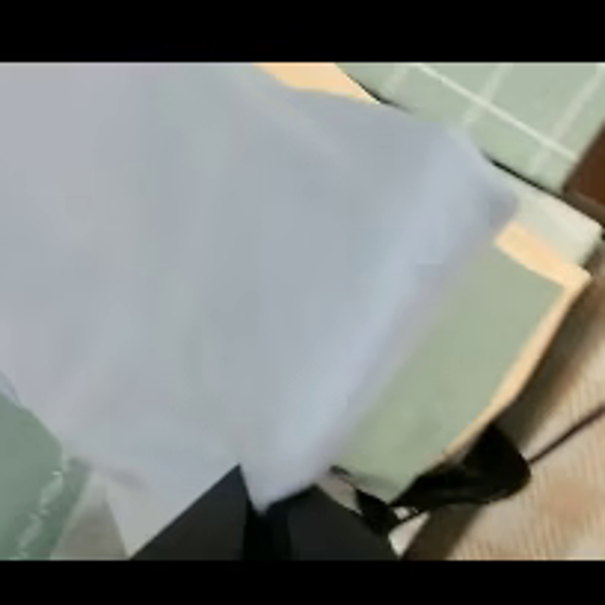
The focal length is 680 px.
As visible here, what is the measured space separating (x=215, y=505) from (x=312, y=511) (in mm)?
23

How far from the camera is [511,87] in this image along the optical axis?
347 millimetres

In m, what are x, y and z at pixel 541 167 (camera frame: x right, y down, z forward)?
(0.117, -0.066, 0.349)

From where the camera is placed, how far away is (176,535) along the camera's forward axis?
0.136 metres

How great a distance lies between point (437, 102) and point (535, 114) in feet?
0.159

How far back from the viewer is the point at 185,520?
0.145m

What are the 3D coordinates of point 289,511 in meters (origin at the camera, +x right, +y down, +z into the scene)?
(-0.003, 0.049, 0.158)

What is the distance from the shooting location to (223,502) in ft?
0.515

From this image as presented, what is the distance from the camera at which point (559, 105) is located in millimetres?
350

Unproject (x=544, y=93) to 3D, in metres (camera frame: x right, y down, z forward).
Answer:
(0.117, -0.101, 0.349)

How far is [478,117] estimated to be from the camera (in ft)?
1.134

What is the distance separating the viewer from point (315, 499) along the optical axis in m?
0.162

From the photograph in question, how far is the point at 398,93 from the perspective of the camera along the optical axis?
0.343 metres

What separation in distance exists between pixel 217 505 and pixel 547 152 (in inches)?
10.53

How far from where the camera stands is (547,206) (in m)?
0.355
